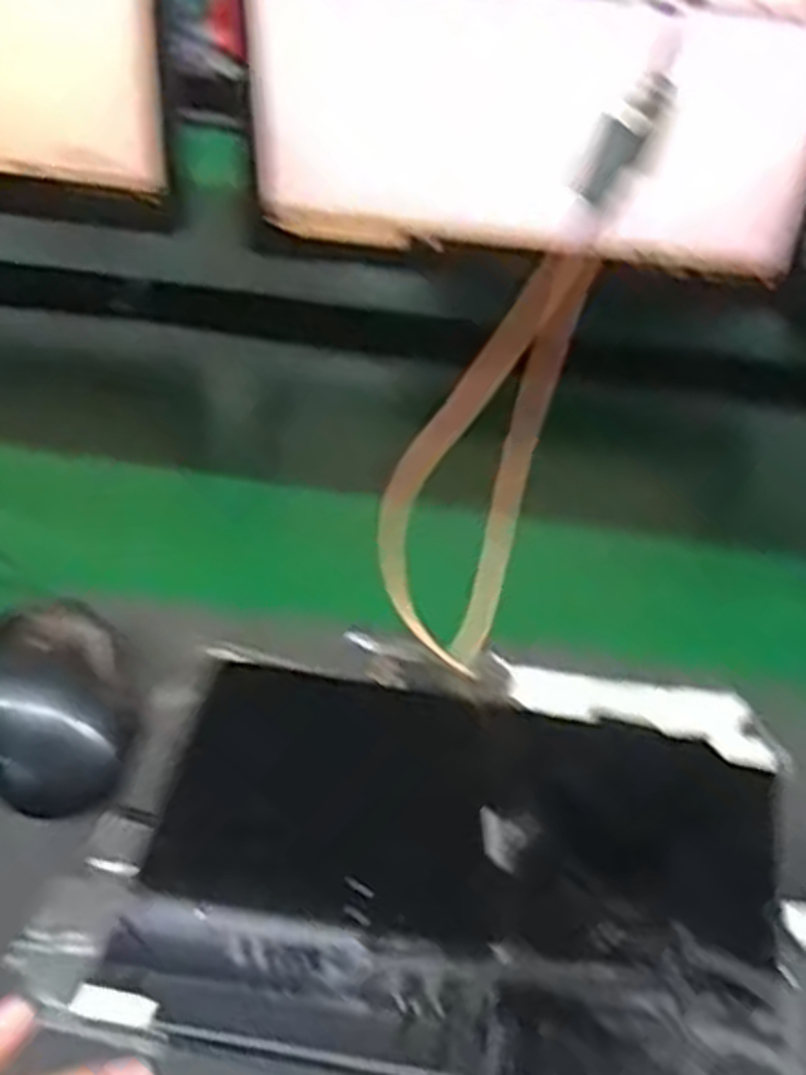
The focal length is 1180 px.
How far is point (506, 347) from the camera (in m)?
0.52
